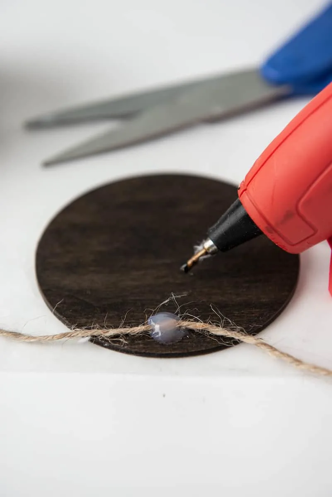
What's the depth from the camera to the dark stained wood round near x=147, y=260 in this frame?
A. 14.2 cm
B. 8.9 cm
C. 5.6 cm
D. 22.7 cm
D
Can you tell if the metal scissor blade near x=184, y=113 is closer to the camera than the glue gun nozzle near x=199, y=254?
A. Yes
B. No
B
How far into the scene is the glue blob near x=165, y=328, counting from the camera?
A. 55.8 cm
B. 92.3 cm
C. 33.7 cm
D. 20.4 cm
D
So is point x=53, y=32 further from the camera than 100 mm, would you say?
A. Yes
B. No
A
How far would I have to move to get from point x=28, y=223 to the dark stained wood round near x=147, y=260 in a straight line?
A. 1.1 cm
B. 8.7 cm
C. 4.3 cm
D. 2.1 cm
C
